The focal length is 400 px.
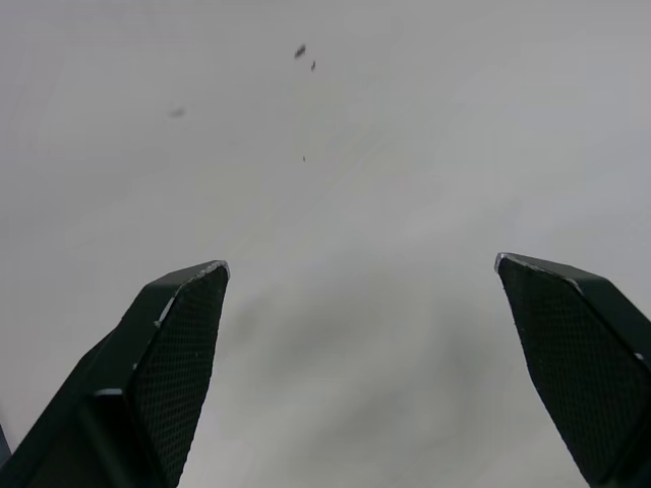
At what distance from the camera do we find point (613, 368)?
0.202ft

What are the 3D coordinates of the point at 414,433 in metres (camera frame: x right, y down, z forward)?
(0.026, 0.058, 0.118)

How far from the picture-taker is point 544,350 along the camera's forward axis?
0.269 feet

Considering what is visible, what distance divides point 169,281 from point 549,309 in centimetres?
7.6

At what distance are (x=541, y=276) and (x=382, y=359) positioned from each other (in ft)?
0.21

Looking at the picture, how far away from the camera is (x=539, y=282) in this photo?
0.08 meters

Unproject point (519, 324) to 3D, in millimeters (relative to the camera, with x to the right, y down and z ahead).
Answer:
(46, 20, 94)

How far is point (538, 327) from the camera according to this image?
0.276ft

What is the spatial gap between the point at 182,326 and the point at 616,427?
0.07 metres

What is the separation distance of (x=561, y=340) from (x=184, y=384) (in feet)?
0.23

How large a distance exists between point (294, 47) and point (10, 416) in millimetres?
183

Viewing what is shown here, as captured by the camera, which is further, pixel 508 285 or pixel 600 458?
pixel 508 285

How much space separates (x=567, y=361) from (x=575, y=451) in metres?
0.02

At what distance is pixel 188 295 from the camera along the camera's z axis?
75 mm

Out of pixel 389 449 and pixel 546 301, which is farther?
pixel 389 449

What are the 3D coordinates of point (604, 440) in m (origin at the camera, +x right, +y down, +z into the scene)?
(0.046, 0.033, 0.065)

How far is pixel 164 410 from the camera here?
6.4 cm

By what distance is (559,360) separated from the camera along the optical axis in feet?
0.25

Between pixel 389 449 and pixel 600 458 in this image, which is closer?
pixel 600 458

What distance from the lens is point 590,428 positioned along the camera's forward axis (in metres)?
0.07

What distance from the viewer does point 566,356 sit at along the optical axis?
74mm
